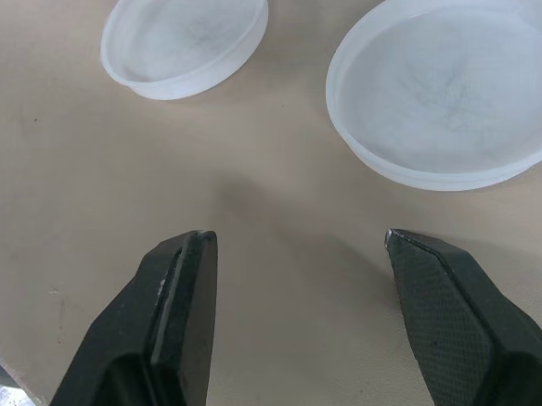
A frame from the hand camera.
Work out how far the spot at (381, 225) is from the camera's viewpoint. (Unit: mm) 103 millimetres
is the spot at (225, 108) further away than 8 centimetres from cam yep
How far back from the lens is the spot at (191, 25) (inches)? 5.8 inches
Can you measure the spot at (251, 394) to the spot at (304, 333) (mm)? 20 millimetres
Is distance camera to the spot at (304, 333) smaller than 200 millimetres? yep
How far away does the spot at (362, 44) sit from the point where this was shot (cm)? 11.9 centimetres
